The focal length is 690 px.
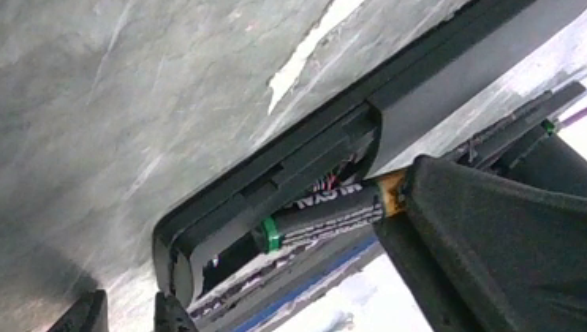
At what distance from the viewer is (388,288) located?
913 millimetres

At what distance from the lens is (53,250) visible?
0.111 meters

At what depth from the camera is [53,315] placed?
133 millimetres

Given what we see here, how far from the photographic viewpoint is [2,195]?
86mm

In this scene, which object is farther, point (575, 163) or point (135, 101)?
point (575, 163)

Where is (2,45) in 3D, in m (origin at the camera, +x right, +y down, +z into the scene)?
(-0.030, -0.012, 0.067)

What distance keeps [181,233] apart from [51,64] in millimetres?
66

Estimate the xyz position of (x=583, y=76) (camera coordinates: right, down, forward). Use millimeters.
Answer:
(208, -64, 562)

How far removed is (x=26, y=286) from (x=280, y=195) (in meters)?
0.059

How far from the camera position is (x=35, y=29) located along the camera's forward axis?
0.069m

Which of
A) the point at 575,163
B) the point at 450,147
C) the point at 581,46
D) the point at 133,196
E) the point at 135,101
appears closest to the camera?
the point at 135,101

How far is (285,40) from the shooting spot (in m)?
0.118

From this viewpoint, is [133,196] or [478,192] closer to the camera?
[133,196]

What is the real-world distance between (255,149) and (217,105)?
0.032 meters

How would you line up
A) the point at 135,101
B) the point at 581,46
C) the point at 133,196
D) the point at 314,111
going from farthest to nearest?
the point at 581,46, the point at 314,111, the point at 133,196, the point at 135,101

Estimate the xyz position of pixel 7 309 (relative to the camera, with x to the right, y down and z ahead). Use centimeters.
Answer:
(-5.1, 2.6, 11.5)

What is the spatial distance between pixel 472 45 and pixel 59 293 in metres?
0.113

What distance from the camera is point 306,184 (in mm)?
156

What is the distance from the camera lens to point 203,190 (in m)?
0.143

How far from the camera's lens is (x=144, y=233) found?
13.8 centimetres

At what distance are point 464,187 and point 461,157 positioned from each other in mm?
261

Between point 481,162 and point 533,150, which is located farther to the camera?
point 533,150

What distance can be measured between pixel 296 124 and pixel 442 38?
0.044 metres
